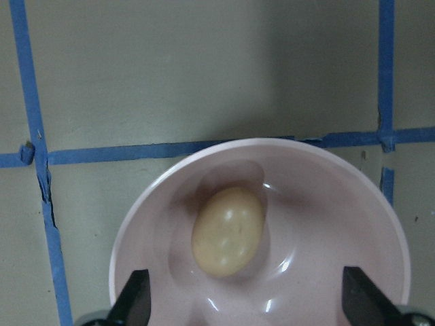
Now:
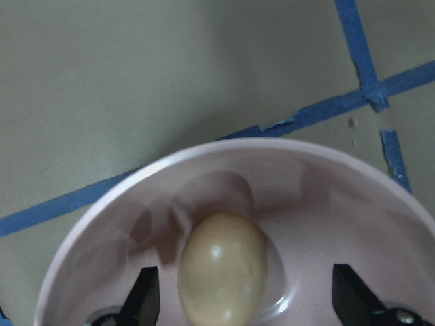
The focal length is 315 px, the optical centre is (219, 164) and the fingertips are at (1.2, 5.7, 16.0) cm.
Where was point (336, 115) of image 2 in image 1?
[353, 145]
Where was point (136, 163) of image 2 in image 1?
[193, 137]
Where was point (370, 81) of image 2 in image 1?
[386, 128]
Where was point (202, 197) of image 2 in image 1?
[229, 175]
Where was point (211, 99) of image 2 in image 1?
[265, 106]
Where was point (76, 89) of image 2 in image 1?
[168, 69]
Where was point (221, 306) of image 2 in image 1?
[220, 254]
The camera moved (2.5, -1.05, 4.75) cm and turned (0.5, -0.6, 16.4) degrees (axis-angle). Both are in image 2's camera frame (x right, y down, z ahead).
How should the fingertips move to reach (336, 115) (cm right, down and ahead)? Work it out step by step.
Match in image 1: (353, 145)
Lens distortion: small, but there's too little parallax to triangulate reliably
Estimated depth ~ 16.6 cm
Right of the camera = (x - centre x) * depth / focal length = (336 - 219) * 16.6 / 315 = 6.2 cm
Down from the camera = (y - centre y) * depth / focal length = (115 - 164) * 16.6 / 315 = -2.6 cm
Offset = (right, down, depth) - fingertips = (6.2, -2.6, 16.6) - (1.2, 5.7, 16.0) = (5.0, -8.3, 0.6) cm
Between the fingers? no
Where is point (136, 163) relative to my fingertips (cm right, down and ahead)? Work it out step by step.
Match in image 1: (193, 137)
Lens distortion: small
Without the rotation = (193, 137) rotated by (-0.5, 0.6, -16.4) degrees = (190, 148)
Disparity in x = 190 - 136 = 54 px
Pixels from centre = 190 - 219 = -29 px
Depth = (focal length * move right - pixels from centre * move ahead) / disparity = (315 * 2.5 - (-29) * 4.75) / 54 = (787.5 - (-137.75)) / 54 = 925.25 / 54 = 17.1 cm
Right of the camera = (x - centre x) * depth / focal length = (136 - 219) * 17.1 / 315 = -4.5 cm
Down from the camera = (y - centre y) * depth / focal length = (163 - 164) * 17.1 / 315 = -0.1 cm
Offset = (right, down, depth) - fingertips = (-4.5, -0.1, 17.1) - (1.2, 5.7, 16.0) = (-5.7, -5.8, 1.1) cm
Between the fingers? no
